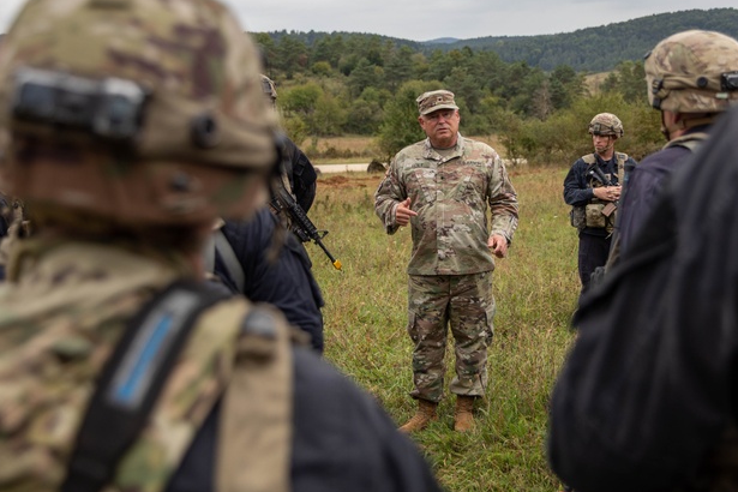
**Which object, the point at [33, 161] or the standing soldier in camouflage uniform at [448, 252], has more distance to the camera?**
standing soldier in camouflage uniform at [448, 252]

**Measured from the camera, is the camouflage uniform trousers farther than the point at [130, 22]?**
Yes.

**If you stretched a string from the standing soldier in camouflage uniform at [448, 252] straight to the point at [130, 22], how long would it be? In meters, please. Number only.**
3.16

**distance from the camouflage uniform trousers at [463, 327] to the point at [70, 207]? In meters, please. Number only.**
3.27

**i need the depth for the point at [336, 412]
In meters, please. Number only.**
1.82

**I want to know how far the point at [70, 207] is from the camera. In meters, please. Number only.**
1.81

